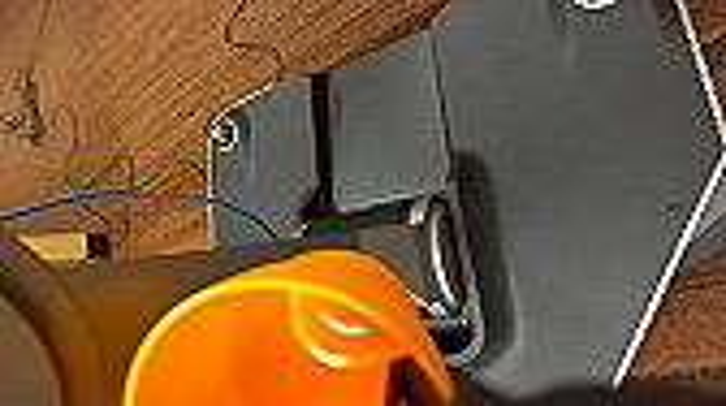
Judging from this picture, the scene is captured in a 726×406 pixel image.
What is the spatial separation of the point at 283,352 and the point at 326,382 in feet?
0.071

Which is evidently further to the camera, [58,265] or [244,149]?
[244,149]

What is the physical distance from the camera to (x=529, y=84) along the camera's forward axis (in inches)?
16.20

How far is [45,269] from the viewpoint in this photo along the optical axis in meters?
0.128

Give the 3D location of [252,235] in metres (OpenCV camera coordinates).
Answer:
(-0.168, 0.050, 0.601)

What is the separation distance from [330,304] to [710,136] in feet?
1.204

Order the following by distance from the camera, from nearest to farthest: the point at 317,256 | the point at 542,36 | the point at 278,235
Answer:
the point at 317,256 → the point at 542,36 → the point at 278,235

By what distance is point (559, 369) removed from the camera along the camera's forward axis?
1.170 ft

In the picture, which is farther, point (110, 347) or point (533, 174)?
point (533, 174)

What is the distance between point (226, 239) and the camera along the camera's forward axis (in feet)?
2.073

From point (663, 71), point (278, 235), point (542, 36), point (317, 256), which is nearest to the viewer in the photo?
point (317, 256)

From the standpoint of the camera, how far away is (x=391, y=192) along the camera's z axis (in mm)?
517

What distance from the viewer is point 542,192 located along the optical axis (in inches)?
15.28

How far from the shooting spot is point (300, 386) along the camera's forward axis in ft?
0.506

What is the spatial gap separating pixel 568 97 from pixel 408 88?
20.7cm

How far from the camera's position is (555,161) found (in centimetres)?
38.8

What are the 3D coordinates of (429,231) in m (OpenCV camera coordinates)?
(0.061, 0.026, 0.354)

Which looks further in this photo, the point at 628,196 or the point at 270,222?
the point at 270,222

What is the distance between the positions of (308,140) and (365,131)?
82 mm

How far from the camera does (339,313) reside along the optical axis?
0.476ft

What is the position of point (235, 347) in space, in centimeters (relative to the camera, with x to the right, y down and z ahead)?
(-4.5, 5.2, 13.9)

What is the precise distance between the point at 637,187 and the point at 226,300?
14.66 inches

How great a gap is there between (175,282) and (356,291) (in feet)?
0.320
